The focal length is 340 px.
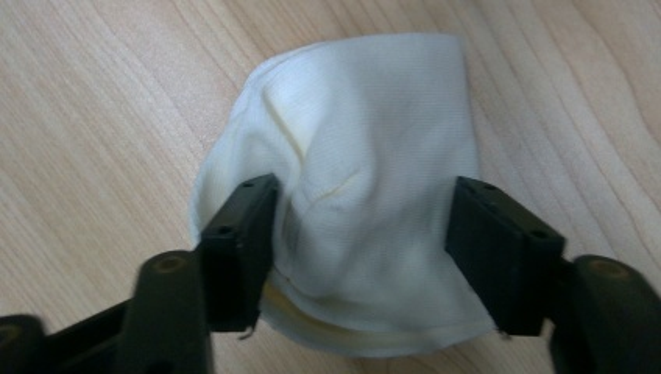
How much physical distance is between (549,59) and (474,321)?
0.282 feet

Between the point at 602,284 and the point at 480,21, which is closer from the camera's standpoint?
the point at 602,284

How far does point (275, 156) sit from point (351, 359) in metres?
0.072

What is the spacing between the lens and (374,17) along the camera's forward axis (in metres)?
0.109

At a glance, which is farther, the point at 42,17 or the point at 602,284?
the point at 42,17

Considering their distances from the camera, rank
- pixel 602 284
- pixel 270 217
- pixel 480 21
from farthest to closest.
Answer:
pixel 480 21 > pixel 270 217 > pixel 602 284

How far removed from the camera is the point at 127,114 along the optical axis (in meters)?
0.113

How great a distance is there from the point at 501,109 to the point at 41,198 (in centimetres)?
15.8

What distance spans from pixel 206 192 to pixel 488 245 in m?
0.075

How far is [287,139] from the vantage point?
8.9 cm

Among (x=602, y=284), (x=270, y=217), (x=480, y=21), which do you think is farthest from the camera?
(x=480, y=21)

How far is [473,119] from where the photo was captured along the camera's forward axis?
11.1 cm

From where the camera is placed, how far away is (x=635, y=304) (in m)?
0.054

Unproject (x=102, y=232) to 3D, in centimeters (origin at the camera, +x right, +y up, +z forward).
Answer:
(-7.8, -1.6, 11.6)

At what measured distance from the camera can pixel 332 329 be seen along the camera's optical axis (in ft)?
0.312

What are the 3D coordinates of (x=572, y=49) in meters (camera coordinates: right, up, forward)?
(0.078, 0.044, 0.108)

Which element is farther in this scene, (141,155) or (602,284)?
(141,155)

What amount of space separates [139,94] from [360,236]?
87 mm

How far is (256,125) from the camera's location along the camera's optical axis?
0.296 feet

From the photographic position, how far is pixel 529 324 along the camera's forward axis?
0.070 meters

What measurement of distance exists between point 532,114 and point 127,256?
145 millimetres

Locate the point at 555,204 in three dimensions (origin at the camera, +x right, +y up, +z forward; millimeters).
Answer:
(76, -6, 113)

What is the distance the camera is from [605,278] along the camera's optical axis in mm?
60
